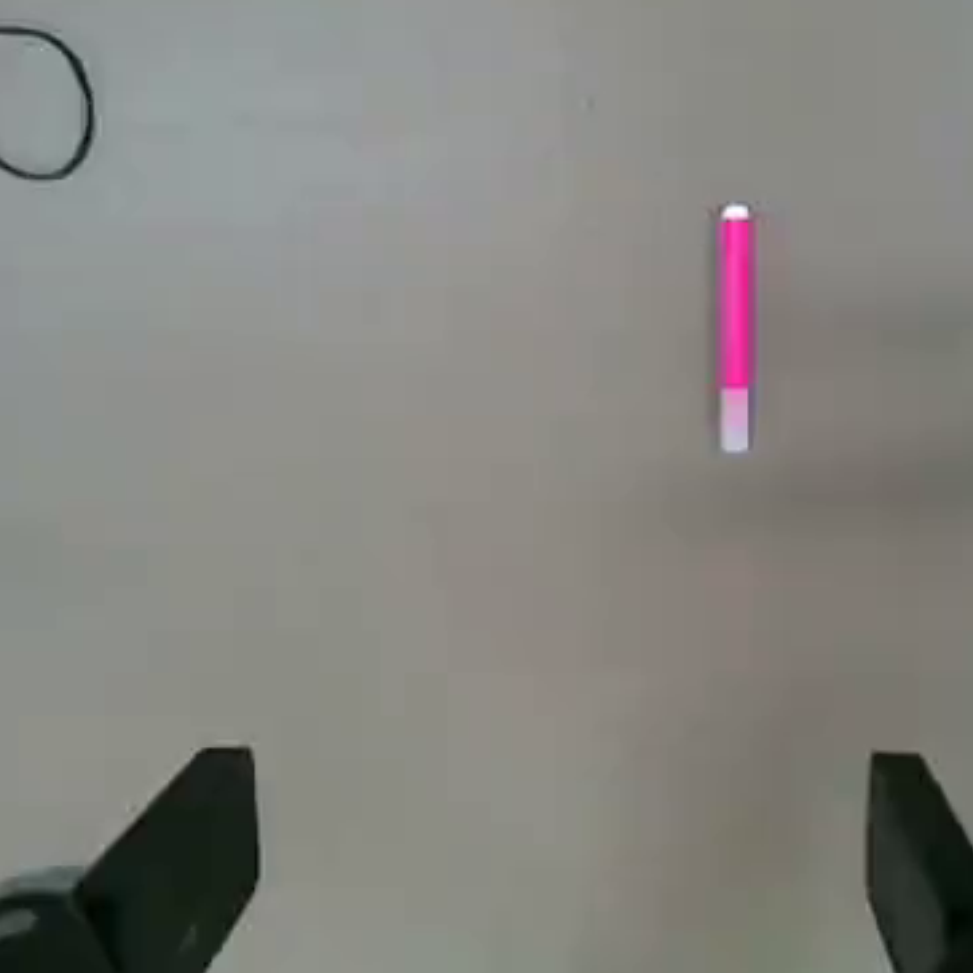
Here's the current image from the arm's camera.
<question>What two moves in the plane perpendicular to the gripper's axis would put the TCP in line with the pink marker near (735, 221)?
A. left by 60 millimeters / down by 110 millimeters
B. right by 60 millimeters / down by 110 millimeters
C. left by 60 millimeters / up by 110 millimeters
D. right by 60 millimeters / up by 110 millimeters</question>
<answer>D</answer>
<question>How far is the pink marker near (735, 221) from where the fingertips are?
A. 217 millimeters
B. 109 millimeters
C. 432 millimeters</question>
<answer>C</answer>
